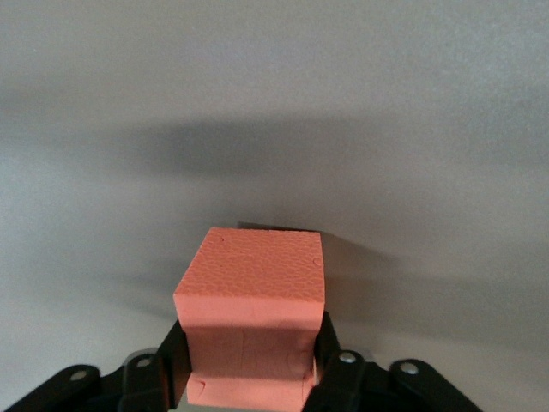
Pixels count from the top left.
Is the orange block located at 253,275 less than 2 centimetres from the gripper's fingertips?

nope

